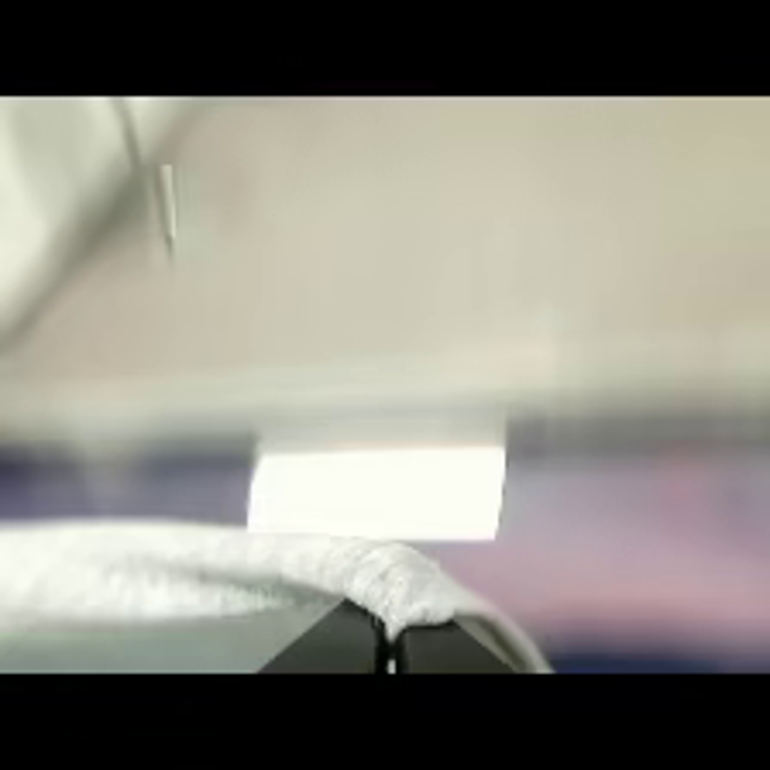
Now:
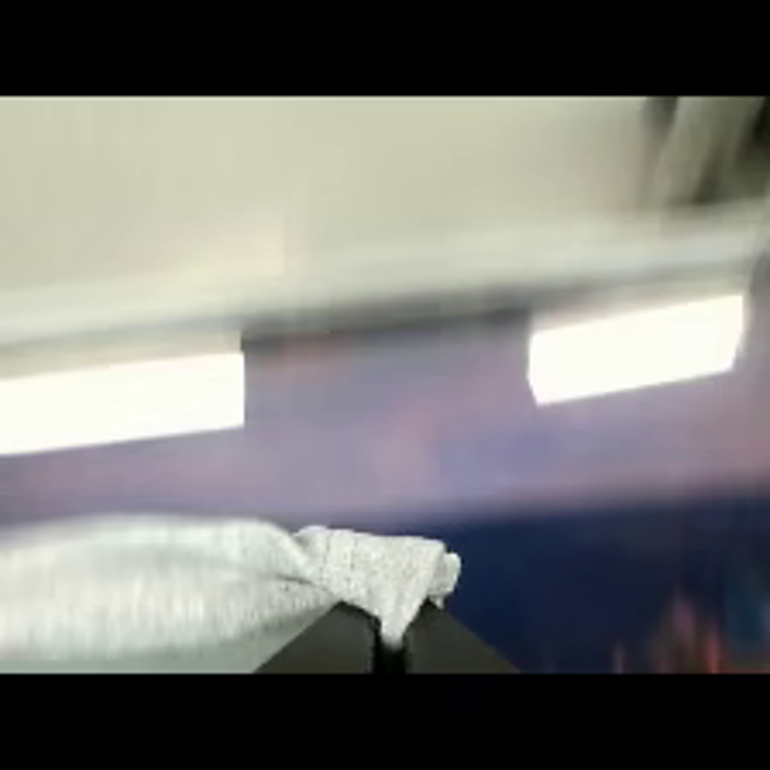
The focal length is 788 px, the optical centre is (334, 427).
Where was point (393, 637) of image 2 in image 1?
moved
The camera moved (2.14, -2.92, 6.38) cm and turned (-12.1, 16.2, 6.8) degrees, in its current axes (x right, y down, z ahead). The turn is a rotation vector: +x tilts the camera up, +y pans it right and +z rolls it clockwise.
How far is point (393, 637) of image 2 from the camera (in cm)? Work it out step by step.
In image 1: it moved, so can't triangulate
Depth by eye ≈ 16.7 cm
